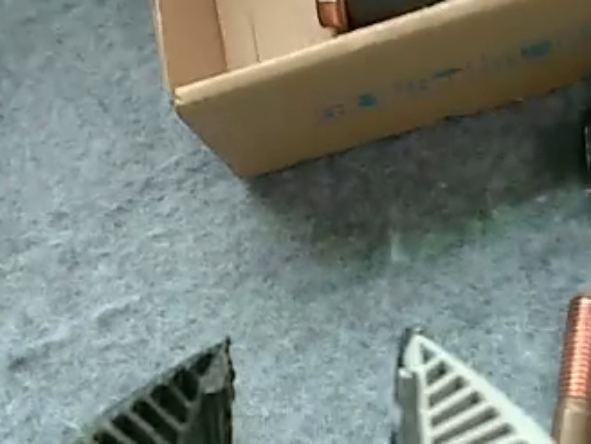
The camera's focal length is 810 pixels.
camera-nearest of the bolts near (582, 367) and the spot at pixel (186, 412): spot at pixel (186, 412)
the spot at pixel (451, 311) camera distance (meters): 0.22
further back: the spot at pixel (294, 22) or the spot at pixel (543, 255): spot at pixel (294, 22)
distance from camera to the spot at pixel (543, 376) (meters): 0.21
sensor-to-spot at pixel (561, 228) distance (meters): 0.22
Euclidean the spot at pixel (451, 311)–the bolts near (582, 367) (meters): 0.04
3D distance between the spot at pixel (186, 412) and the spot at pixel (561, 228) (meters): 0.14
